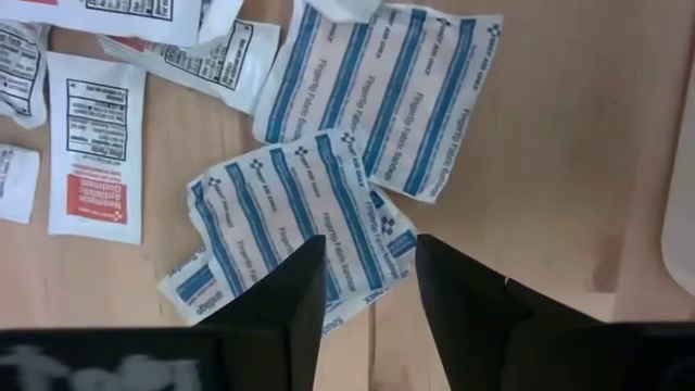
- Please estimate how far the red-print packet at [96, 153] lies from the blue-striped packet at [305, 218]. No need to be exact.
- Approx. 75 millimeters.
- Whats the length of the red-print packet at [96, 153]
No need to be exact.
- Approx. 61 millimeters.
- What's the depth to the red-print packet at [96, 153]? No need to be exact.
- Approx. 119 millimeters.
